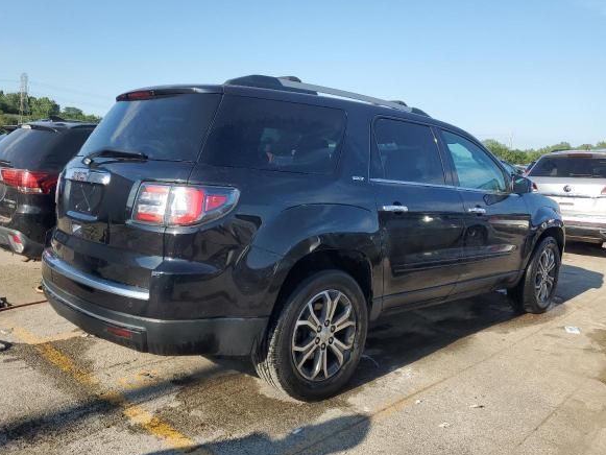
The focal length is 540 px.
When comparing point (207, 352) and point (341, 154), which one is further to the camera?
point (341, 154)

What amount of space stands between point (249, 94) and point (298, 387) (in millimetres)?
1754

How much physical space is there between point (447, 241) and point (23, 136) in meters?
4.26

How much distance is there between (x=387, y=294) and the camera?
3791 mm

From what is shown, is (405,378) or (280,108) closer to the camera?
(280,108)

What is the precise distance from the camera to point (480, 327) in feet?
17.1

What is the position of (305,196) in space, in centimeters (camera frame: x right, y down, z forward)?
(1, -18, 314)

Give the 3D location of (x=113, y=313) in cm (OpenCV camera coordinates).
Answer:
(-100, 45, 284)

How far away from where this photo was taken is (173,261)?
2717 millimetres

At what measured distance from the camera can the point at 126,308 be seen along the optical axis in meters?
2.78

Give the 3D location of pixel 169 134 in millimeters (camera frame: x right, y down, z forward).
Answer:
(-745, -521, 3019)

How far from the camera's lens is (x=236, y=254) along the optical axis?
2831 millimetres

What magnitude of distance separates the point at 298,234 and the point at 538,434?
1.79m

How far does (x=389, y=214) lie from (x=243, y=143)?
1.19m

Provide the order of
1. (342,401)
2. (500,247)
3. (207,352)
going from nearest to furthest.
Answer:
(207,352) → (342,401) → (500,247)

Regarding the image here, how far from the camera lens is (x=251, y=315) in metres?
2.94

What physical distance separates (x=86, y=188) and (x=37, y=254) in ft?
6.33

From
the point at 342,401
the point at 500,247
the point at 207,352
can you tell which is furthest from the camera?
the point at 500,247

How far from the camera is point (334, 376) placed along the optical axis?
11.3ft

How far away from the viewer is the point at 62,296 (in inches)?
126

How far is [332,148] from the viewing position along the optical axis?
3460 millimetres

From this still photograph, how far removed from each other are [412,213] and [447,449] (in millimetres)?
1580

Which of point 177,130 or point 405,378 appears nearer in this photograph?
point 177,130
